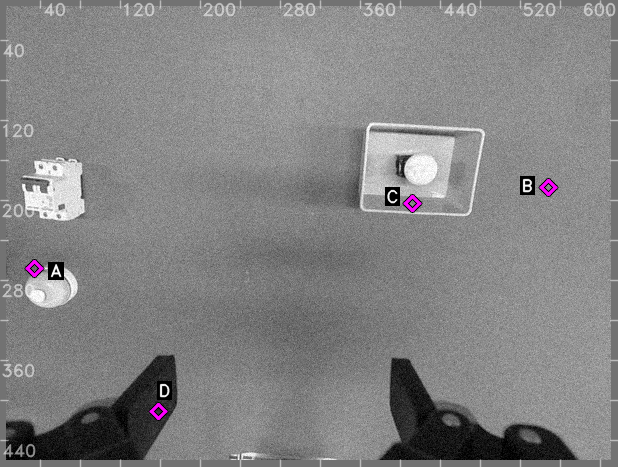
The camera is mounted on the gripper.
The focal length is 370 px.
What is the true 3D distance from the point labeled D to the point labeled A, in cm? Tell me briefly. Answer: Around 55.9 centimeters.
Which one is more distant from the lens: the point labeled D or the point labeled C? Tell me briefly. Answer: My answer is the point labeled C.
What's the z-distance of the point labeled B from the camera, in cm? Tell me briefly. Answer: 53.3 centimeters.
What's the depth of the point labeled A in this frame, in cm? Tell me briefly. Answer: Maybe 55.5 centimeters.
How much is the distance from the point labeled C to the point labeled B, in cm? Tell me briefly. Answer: They're about 21.3 centimeters apart.
